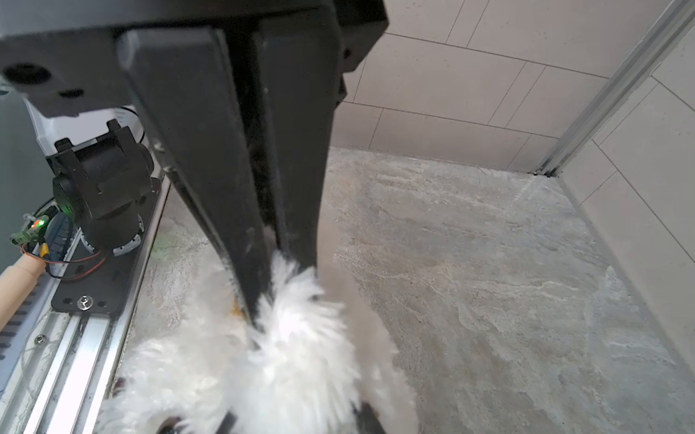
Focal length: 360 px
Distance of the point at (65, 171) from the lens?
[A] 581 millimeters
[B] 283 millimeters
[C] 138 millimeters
[B] 283 millimeters
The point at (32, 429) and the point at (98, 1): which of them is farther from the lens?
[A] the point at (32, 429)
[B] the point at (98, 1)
[A] the point at (32, 429)
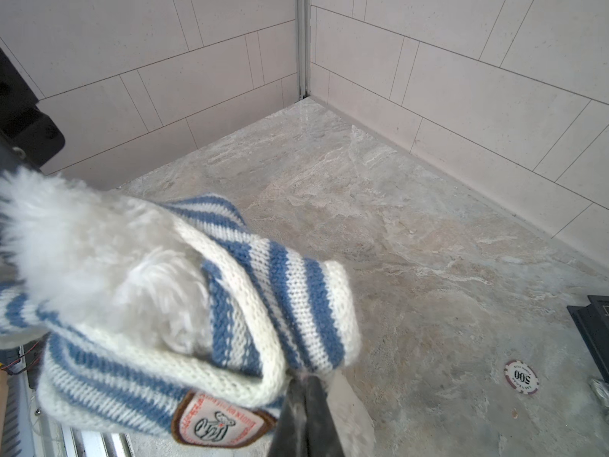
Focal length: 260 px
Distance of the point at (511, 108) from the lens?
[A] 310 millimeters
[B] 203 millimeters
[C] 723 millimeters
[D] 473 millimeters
[D] 473 millimeters
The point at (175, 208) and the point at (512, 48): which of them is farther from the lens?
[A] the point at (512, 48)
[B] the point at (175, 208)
[A] the point at (512, 48)
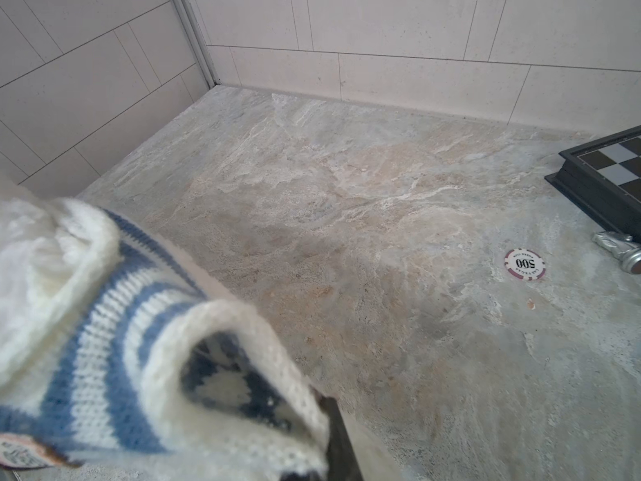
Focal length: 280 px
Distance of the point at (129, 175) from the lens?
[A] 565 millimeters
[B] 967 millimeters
[A] 565 millimeters
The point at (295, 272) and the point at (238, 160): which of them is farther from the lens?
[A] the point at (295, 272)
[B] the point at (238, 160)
[B] the point at (238, 160)
